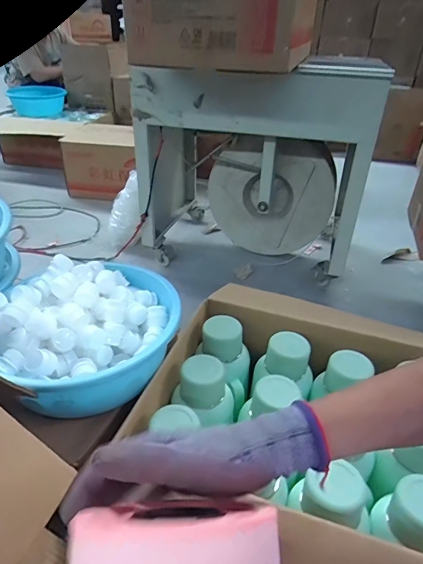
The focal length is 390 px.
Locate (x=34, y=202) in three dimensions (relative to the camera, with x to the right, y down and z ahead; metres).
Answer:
(-0.908, -0.408, 2.002)

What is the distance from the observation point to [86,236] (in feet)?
5.725

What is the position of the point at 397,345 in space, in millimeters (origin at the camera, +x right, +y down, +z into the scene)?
(385, 132, 806)

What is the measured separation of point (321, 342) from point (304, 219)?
72.6 cm

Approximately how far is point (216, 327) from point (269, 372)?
0.146 metres

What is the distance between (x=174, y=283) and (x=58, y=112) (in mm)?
1582

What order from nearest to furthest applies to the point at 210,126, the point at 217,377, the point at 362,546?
the point at 362,546 < the point at 217,377 < the point at 210,126

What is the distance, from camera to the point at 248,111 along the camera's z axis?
45.19 inches

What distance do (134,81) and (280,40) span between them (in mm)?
515

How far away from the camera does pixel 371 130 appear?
1052 millimetres

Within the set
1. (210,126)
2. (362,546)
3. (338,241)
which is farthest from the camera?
(338,241)

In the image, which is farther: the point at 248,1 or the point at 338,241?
the point at 338,241

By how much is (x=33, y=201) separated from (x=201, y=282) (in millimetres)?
1063

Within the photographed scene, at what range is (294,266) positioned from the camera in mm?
1659

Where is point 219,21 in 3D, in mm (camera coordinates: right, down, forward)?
(17, -570, 854)

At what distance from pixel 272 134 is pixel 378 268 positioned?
0.761 meters

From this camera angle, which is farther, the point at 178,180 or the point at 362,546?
the point at 178,180

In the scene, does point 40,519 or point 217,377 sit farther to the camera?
point 217,377

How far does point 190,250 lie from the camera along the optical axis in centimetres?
159.3

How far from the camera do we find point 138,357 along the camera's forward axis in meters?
0.673

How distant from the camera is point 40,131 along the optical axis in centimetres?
225.7

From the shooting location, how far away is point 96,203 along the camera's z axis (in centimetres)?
209.2

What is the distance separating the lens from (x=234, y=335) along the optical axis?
83.5 cm
